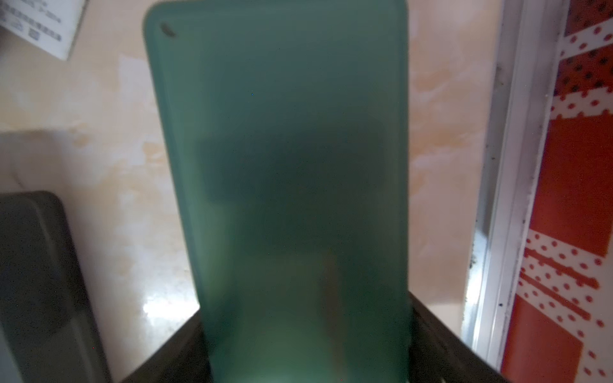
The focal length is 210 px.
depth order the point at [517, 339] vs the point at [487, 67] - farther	point at [517, 339]
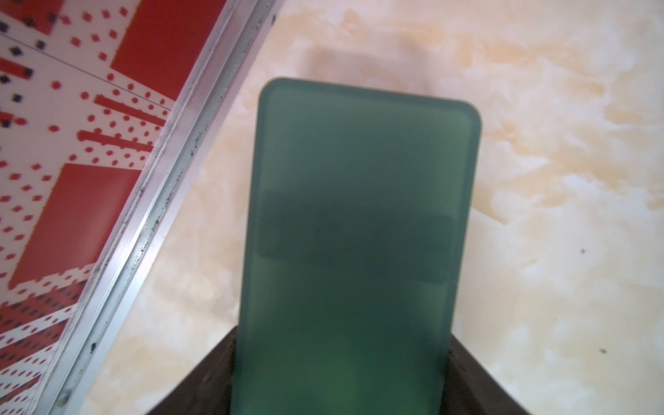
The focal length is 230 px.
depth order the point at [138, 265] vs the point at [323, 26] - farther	point at [138, 265]
